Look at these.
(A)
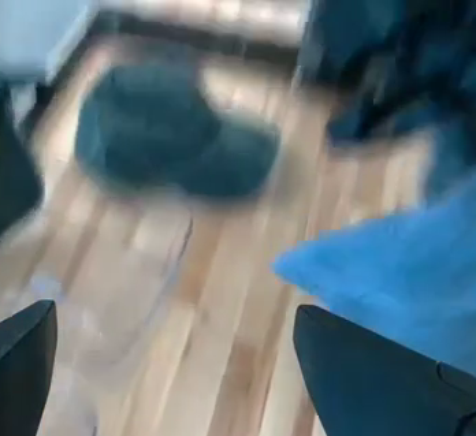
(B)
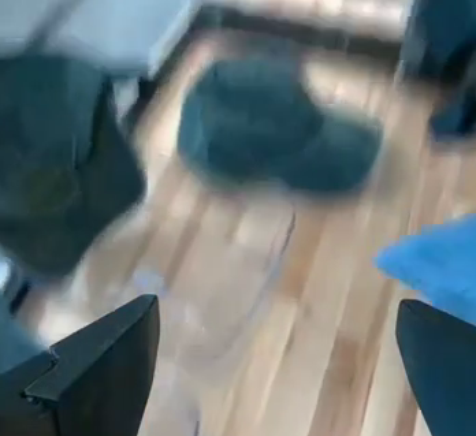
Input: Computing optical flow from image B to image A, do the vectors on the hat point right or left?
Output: Left.
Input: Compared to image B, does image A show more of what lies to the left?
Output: No.
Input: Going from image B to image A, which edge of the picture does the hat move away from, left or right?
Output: Right.
